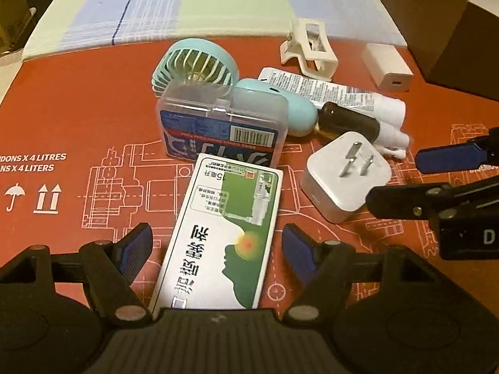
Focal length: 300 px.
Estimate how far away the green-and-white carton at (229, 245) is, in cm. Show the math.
Actual span ≈ 5.5 cm
Edge pixels: (172, 232), (269, 254)
Apparent span = √((269 - 172)² + (254 - 232)²) = 99 px
Depth = focal length · actual span / apparent span = 300 · 5.5 / 99 = 16.7 cm
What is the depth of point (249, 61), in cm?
28.8
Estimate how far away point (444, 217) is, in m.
0.092
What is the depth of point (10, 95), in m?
0.270
